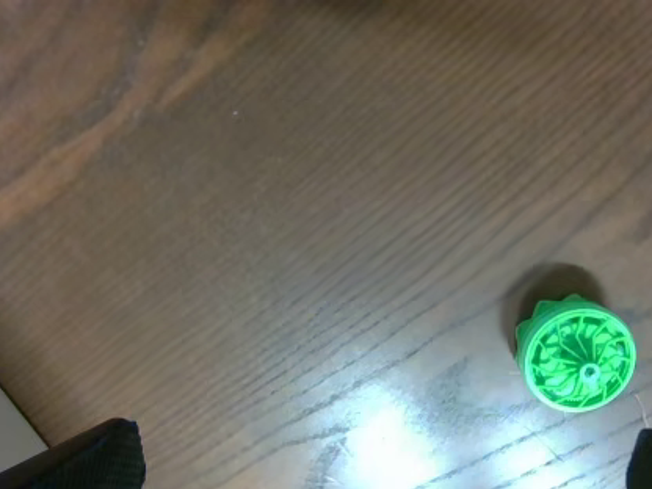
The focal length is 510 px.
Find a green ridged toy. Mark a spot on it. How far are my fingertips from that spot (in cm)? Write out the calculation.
Where the fingertips would meet: at (376, 466), depth: about 9.5 cm
Green ridged toy: at (575, 339), depth: about 22.8 cm
Ahead = object depth - fingertip depth = 22.8 - 9.5 = 13.3 cm
Right of the fingertips: about 8.9 cm
Down from the fingertips: about -0.8 cm
Total distance = sqrt(ahead^2 + right^2 + down^2) = sqrt(13.3^2 + 8.9^2 + (-0.8)^2) = 16.0 cm
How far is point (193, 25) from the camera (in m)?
0.222
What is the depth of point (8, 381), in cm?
26.5
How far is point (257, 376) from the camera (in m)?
0.261
